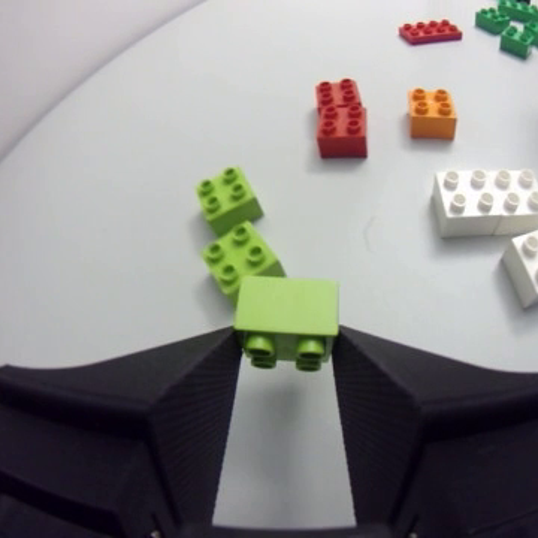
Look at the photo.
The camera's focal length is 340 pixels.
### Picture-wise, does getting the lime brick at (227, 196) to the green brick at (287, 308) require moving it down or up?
down

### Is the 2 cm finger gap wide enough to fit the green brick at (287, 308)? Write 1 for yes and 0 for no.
0

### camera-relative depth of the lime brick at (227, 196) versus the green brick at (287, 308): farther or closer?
farther

